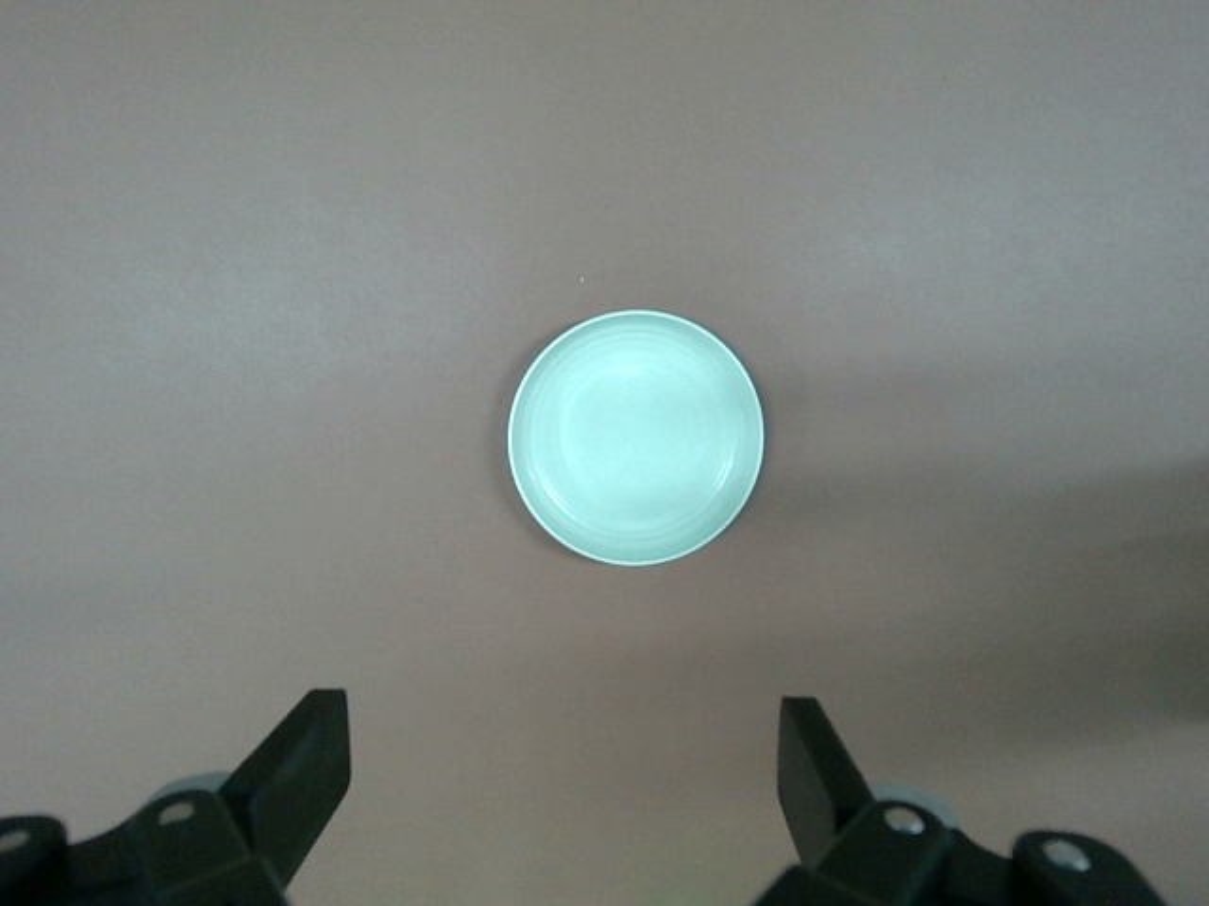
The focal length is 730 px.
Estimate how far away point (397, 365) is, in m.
0.530
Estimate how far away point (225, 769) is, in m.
0.605
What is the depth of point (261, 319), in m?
0.523
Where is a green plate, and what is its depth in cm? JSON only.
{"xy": [635, 425], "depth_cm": 53.6}
